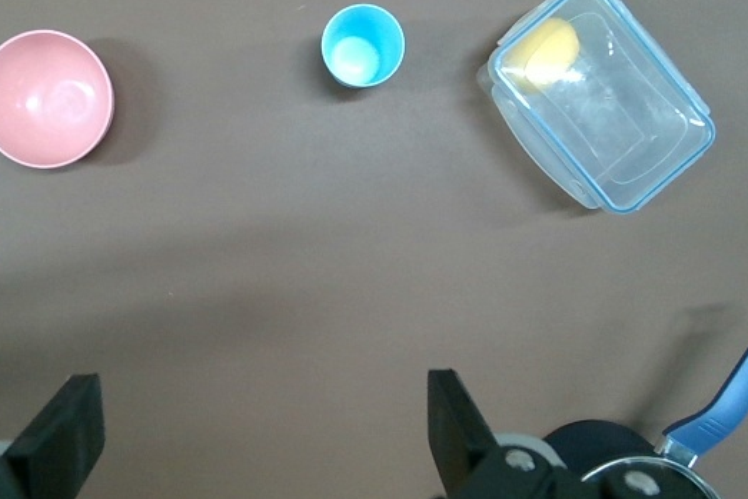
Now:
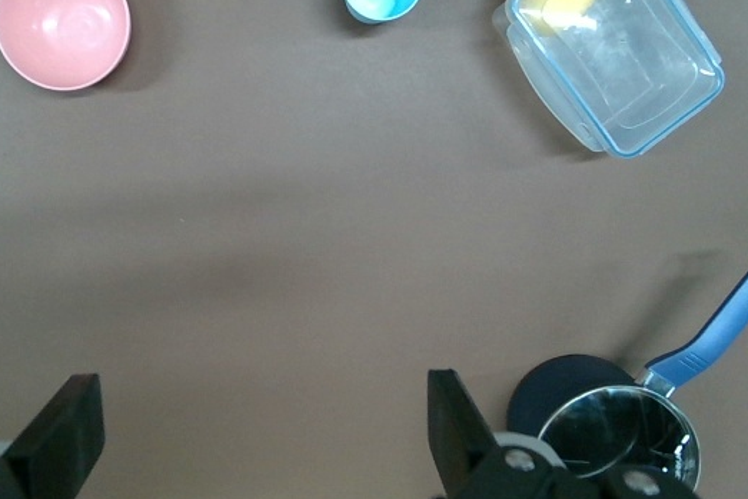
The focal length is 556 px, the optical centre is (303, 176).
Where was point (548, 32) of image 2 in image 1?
[532, 90]
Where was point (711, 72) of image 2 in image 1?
[701, 122]
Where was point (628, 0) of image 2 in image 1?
[611, 55]
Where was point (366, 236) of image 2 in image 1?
[361, 303]
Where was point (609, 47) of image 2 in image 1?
[596, 103]
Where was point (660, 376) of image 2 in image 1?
[680, 444]
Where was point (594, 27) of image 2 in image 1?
[579, 84]
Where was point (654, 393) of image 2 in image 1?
[676, 465]
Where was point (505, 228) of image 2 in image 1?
[504, 289]
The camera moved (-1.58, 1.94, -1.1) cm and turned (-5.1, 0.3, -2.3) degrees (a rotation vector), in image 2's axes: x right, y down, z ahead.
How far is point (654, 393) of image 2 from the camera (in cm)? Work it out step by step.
In image 1: (676, 465)
Lens distortion: small
With the camera's turn undone = (676, 465) rotated by (5.1, -0.3, 2.3) degrees = (646, 418)
Parallax in y = 418 - 393 = 25 px
Pixels from centre = 418 - 176 = 242 px
Depth = (focal length * move down - pixels from centre * move ahead) / parallax = (556 * 1.94 - 242 * (-1.1)) / 25 = (1078.64 - (-266.2)) / 25 = 1344.84 / 25 = 53.8 cm
